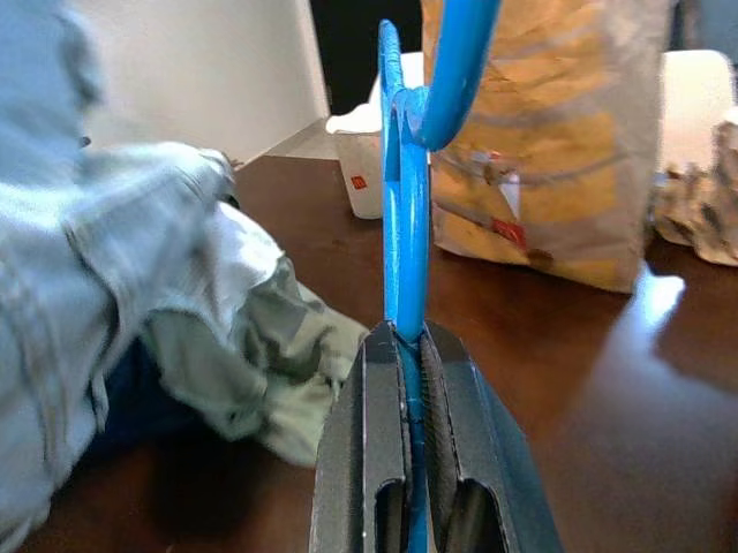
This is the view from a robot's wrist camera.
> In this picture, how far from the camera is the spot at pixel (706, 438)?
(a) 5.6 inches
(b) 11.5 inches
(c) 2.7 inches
b
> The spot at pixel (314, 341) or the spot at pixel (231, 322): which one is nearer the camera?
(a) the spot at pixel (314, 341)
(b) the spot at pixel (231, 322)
b
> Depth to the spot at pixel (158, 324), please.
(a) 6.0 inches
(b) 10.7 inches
b
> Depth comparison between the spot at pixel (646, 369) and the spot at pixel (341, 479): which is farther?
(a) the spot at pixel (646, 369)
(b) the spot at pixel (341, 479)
a
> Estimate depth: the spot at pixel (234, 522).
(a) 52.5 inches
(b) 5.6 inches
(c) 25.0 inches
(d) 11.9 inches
d
